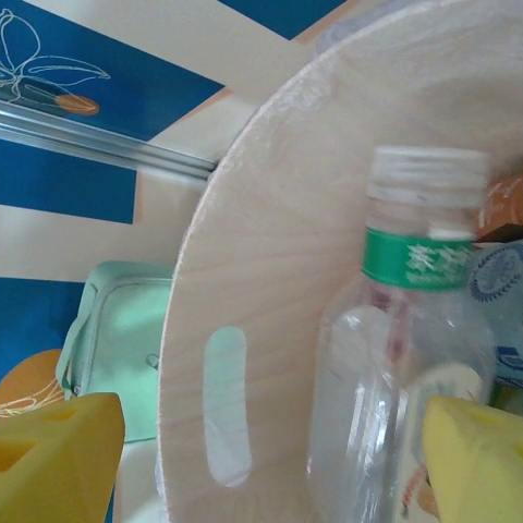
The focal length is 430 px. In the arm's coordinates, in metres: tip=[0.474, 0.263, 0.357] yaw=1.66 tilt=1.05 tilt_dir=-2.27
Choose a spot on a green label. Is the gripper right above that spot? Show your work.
Green label: pixel (408, 262)
Where the gripper would land: (516, 385)
Error right in the image ≈ -0.005 m
Error up in the image ≈ 0.044 m
Image right, in the arm's axes = (cos(yaw), sin(yaw)) = (cos(1.66), sin(1.66)) = (-0.089, 0.996)
Image up, in the arm's axes = (-sin(yaw), cos(yaw)) = (-0.996, -0.089)
Move = error right × image right + error up × image up = -0.005 × (-0.089, 0.996) + 0.044 × (-0.996, -0.089) = (-0.043, -0.009) m
New position = tip + move = (0.474, 0.263) + (-0.043, -0.009) = (0.431, 0.254) m
Distance to move = √((-0.043)² + (-0.009)²) = 0.044 m
Lined up (within 0.02 m)? 0.044 ≥ 0.02, so no
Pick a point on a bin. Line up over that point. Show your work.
Bin: pixel (512, 78)
Where the gripper would land: (516, 385)
Error right in the image ≈ 0.027 m
Error up in the image ≈ 0.105 m
Image right, in the arm's axes = (cos(yaw), sin(yaw)) = (cos(1.66), sin(1.66)) = (-0.089, 0.996)
Image up, in the arm's axes = (-sin(yaw), cos(yaw)) = (-0.996, -0.089)
Move = error right × image right + error up × image up = 0.027 × (-0.089, 0.996) + 0.105 × (-0.996, -0.089) = (-0.107, 0.018) m
New position = tip + move = (0.474, 0.263) + (-0.107, 0.018) = (0.367, 0.281) m
Distance to move = √((-0.107)² + 0.018²) = 0.109 m
Lined up before the move (within 0.02 m)? 0.109 ≥ 0.02, so no
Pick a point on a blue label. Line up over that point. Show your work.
Blue label: pixel (498, 271)
Where the gripper would land: (516, 385)
Error right in the image ≈ 0.003 m
Error up in the image ≈ 0.046 m
Image right, in the arm's axes = (cos(yaw), sin(yaw)) = (cos(1.66), sin(1.66)) = (-0.089, 0.996)
Image up, in the arm's axes = (-sin(yaw), cos(yaw)) = (-0.996, -0.089)
Move = error right × image right + error up × image up = 0.003 × (-0.089, 0.996) + 0.046 × (-0.996, -0.089) = (-0.046, -0.001) m
New position = tip + move = (0.474, 0.263) + (-0.046, -0.001) = (0.428, 0.262) m
Distance to move = √((-0.046)² + (-0.001)²) = 0.046 m
Lined up before the move (within 0.02 m)? 0.046 ≥ 0.02, so no
